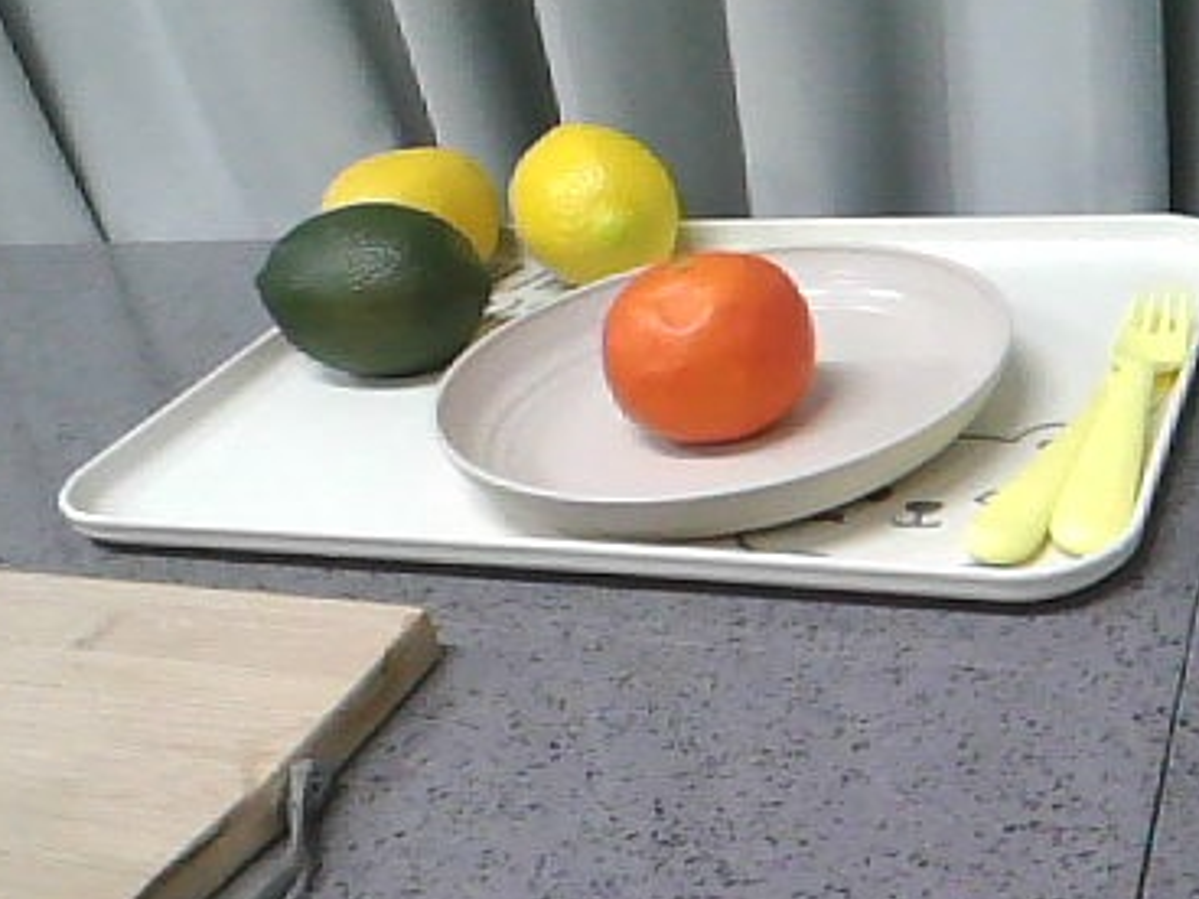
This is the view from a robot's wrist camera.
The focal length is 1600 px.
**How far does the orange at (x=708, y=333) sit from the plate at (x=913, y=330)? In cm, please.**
roughly 12.1 centimeters

